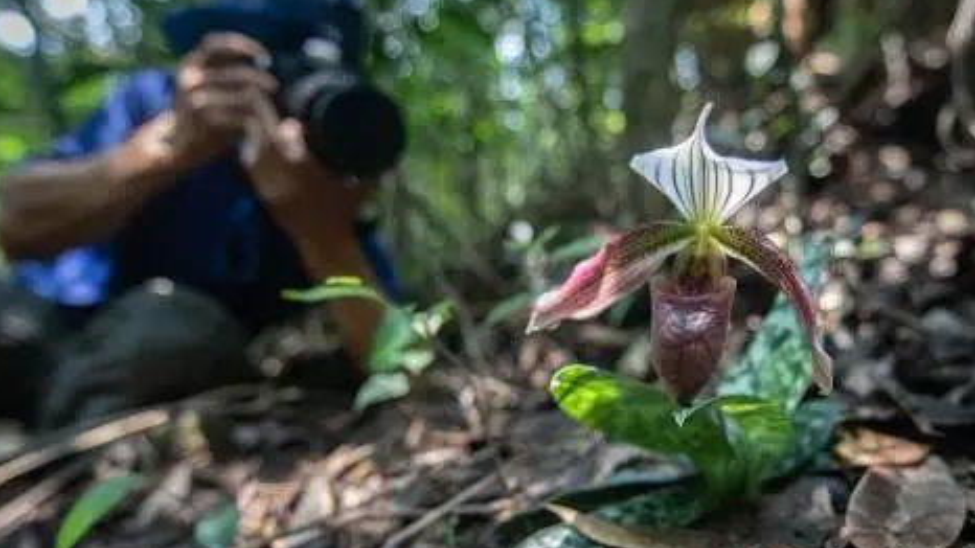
which farther the blue shirt @ (183, 229) vs the blue bucket hat @ (270, 7): The blue shirt.
the camera @ (337, 109) range from camera: 946 millimetres.
